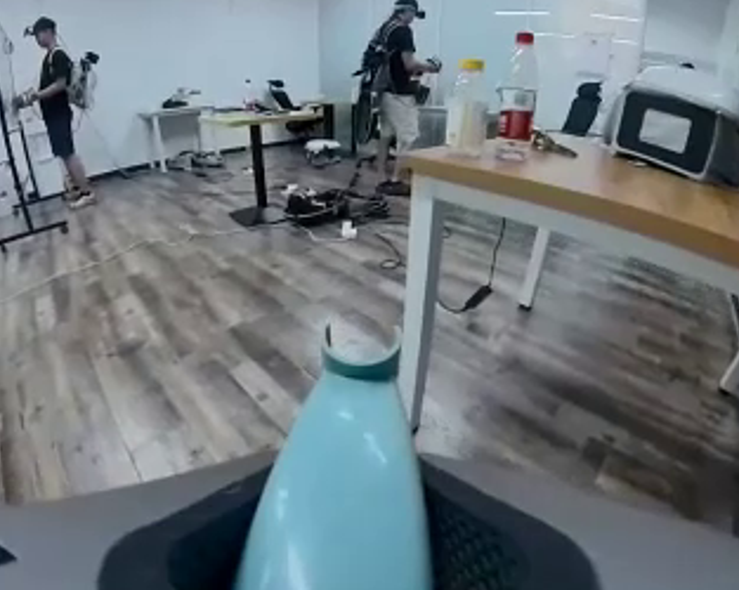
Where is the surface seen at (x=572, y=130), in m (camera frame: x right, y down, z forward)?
(1.813, -1.441, 2.747)

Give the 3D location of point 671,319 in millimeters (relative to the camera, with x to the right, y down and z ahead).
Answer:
(1517, 141, 1490)

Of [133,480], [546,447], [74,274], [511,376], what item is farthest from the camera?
[74,274]

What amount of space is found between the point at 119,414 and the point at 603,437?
1.530 metres

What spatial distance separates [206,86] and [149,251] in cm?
335.3

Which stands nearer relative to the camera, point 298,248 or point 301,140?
point 298,248

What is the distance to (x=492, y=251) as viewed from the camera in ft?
6.937

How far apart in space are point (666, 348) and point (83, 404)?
2305mm

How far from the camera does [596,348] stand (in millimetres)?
1328

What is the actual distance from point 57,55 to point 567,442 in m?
4.230

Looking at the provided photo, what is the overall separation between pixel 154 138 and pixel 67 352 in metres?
3.838

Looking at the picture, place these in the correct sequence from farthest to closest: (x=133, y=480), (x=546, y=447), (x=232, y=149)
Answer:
(x=232, y=149), (x=546, y=447), (x=133, y=480)

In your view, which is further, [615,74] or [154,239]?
[615,74]

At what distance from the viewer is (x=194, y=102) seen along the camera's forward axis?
4012mm

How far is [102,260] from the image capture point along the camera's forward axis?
6.199 feet

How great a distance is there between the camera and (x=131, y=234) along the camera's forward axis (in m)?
2.240

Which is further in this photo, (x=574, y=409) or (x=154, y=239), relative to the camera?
(x=154, y=239)

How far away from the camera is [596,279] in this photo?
1.828m

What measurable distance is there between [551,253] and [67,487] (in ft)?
8.325

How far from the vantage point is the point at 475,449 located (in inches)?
37.64

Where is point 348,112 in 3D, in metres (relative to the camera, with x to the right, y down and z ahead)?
(-0.295, -2.574, 4.654)

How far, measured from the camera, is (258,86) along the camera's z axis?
4.547 m

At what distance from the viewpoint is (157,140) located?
147.05 inches
